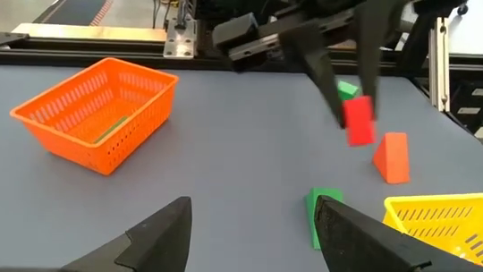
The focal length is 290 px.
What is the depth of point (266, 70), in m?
0.50
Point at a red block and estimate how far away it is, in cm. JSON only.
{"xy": [358, 106], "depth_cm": 19.0}
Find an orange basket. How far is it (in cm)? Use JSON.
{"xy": [93, 116], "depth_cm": 38.1}
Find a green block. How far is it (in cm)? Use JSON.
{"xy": [347, 89], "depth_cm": 42.6}
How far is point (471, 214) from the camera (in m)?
0.26
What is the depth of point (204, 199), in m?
0.30
